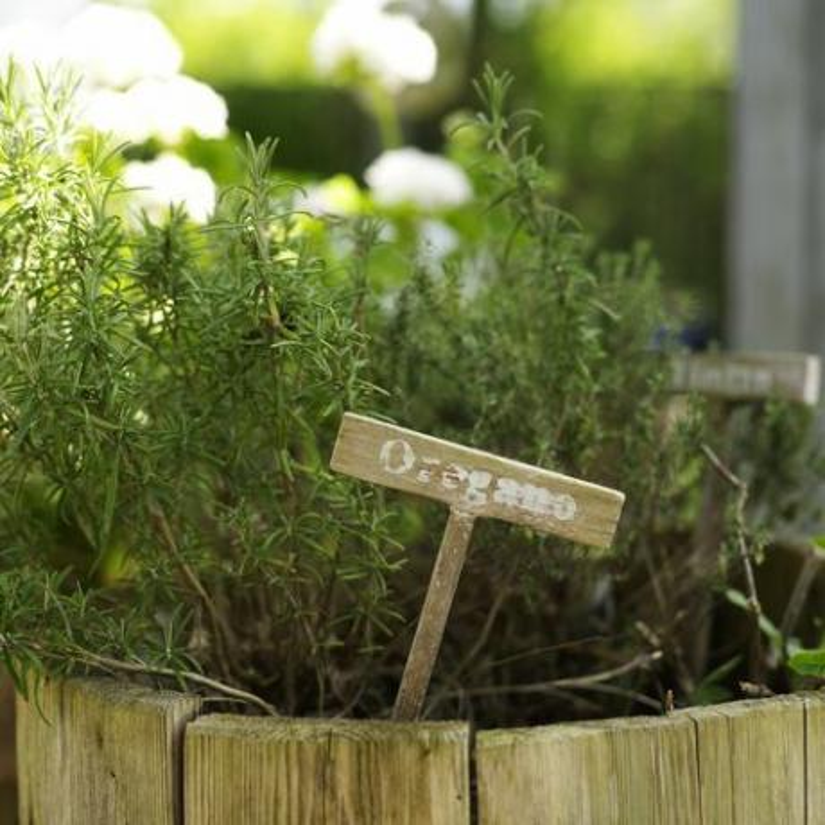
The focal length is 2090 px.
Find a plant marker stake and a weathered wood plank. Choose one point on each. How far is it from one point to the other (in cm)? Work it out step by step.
Plant marker stake: at (732, 391), depth ≈ 114.6 cm
Weathered wood plank: at (477, 481), depth ≈ 86.5 cm
Gap across the image ≈ 15.4 cm
Depth gap = 114.6 - 86.5 = 28.1 cm
Straight-line distance = sqrt(gap across the image^2 + depth gap^2) = sqrt(15.4^2 + 28.1^2) = 32.0 cm
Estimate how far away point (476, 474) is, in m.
0.86
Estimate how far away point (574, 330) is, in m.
0.99
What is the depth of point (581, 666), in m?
1.08
